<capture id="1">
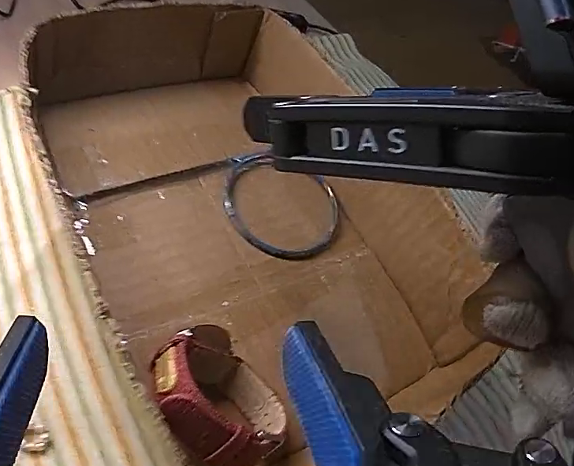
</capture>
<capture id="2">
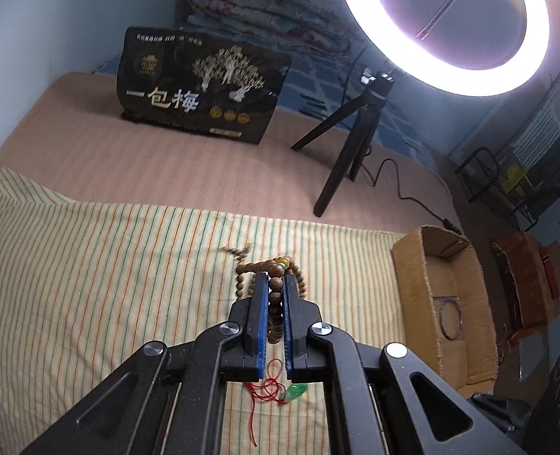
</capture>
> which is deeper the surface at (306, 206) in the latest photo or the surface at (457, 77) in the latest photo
The surface at (306, 206) in the latest photo.
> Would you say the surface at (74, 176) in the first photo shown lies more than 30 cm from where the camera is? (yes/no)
No.
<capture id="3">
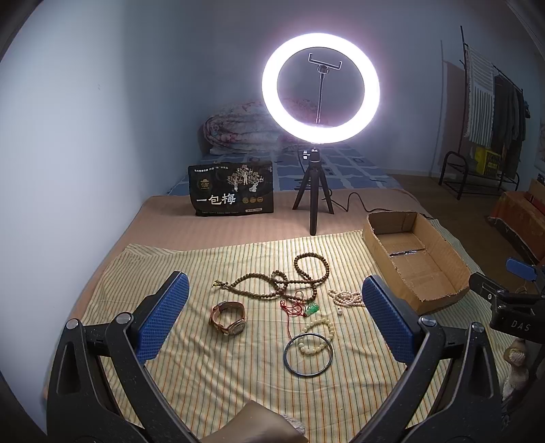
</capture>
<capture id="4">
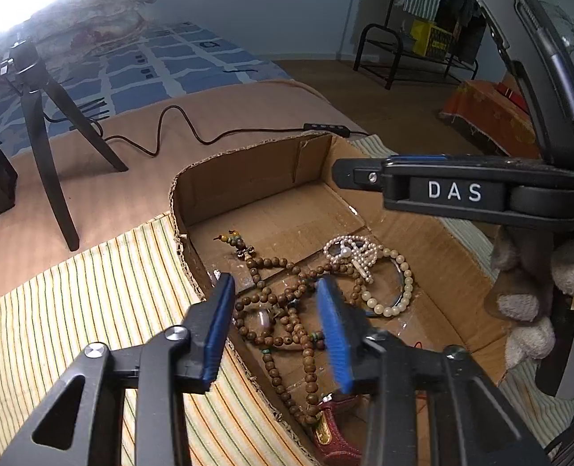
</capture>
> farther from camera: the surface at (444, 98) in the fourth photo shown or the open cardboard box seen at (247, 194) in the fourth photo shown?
The surface at (444, 98) in the fourth photo shown.
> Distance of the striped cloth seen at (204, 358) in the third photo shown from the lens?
About 25.1 cm.
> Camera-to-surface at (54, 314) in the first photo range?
About 20.5 cm.
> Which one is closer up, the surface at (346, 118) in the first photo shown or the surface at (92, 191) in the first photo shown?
The surface at (346, 118) in the first photo shown.
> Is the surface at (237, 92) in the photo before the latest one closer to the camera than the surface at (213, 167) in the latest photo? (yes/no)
No.
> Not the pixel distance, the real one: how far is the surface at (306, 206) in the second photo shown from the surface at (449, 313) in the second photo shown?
About 30.2 cm.
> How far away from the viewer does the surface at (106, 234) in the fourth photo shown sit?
About 22.9 cm.
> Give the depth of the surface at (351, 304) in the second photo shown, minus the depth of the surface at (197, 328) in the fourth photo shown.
18.6 cm.
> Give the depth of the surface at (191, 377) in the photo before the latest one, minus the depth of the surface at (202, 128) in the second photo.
-10.4 cm.
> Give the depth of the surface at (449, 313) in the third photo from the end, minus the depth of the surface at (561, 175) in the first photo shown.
22.2 cm.
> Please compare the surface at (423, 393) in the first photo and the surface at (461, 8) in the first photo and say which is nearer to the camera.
The surface at (423, 393) in the first photo.
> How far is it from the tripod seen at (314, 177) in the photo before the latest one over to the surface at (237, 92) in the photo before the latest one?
About 119.5 cm.
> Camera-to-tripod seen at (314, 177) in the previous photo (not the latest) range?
About 50.1 cm.
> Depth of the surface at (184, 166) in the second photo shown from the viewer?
About 29.5 cm.
